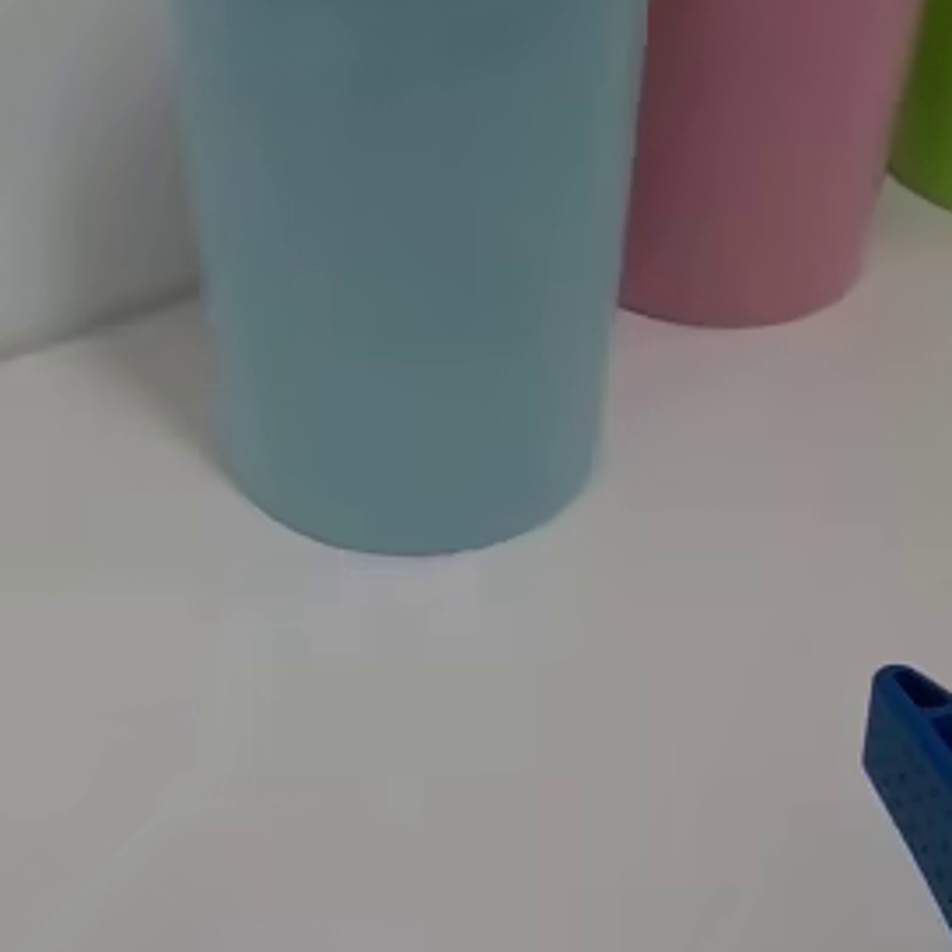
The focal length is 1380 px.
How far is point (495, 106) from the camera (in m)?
0.396
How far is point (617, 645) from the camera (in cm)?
45.5
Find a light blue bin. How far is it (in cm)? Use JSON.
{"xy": [407, 190], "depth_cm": 40.8}
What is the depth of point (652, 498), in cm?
51.6
